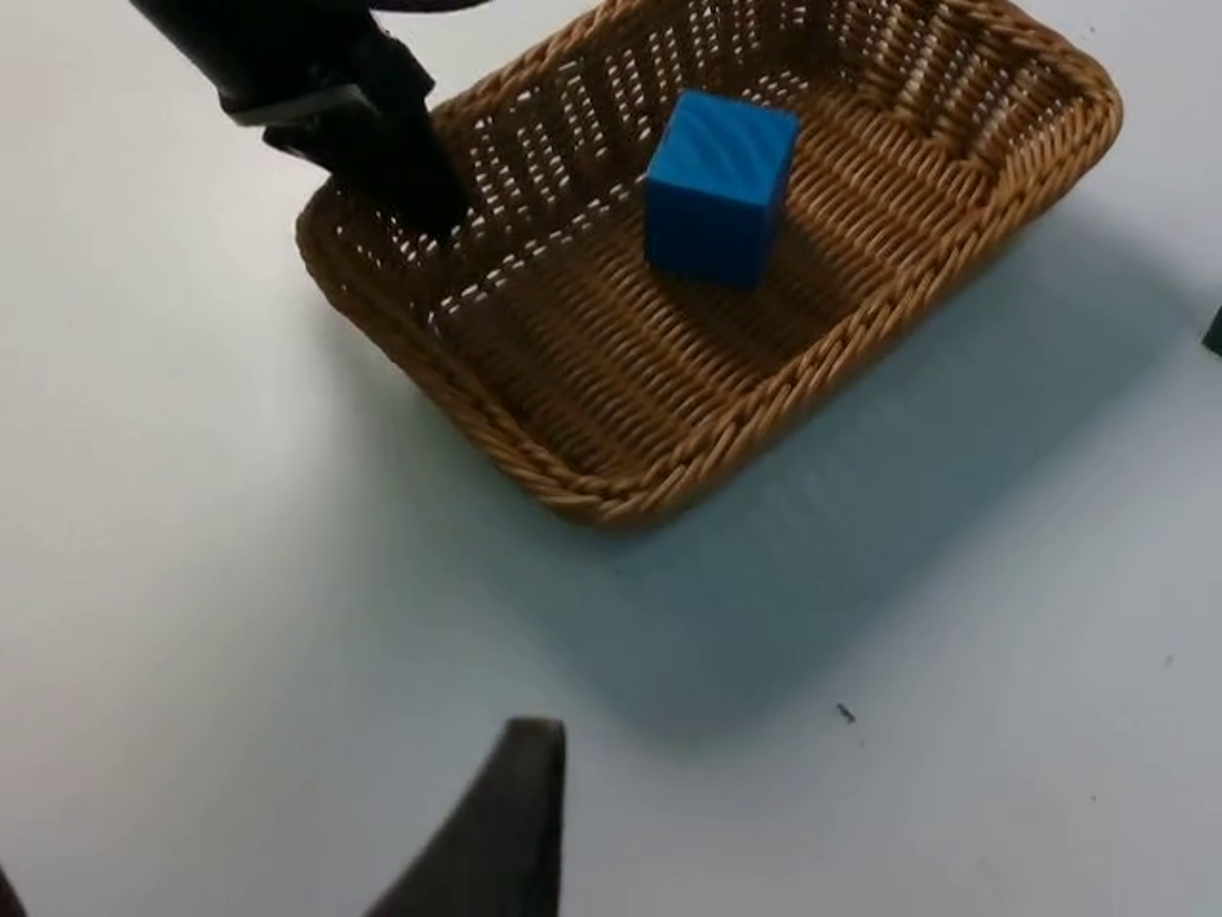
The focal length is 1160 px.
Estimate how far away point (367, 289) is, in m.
0.440
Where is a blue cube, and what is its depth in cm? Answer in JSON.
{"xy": [720, 161], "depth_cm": 46.1}
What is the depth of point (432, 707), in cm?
41.3
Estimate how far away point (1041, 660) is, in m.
0.411
